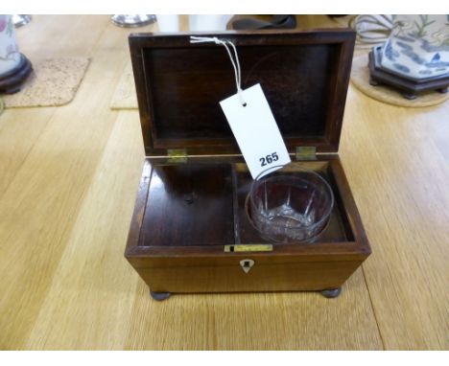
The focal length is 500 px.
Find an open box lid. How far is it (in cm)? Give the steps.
Location: (212, 80)
Opposite edges: (137, 94), (348, 80)
Span in pixels = sqrt((348 - 137)**2 + (94 - 80)**2) = 211 px
True span ~ 23.3 cm
Distance = focal length * true span / span in pixels = 500 * 23.3 / 211 = 55.2 cm
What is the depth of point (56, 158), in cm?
70.5
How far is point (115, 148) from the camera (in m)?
0.722
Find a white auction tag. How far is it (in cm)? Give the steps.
Location: (255, 131)
Opposite edges: (241, 91), (272, 171)
Span in pixels = sqrt((272 - 241)**2 + (171 - 91)**2) = 86 px
True span ~ 9.4 cm
Distance = focal length * true span / span in pixels = 500 * 9.4 / 86 = 54.7 cm
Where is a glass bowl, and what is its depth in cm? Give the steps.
Location: (290, 205)
Opposite edges: (247, 209), (333, 202)
Span in pixels = sqrt((333 - 247)**2 + (209 - 202)**2) = 86 px
True span ~ 10.0 cm
Distance = focal length * true span / span in pixels = 500 * 10.0 / 86 = 58.1 cm
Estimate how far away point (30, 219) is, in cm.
62.3
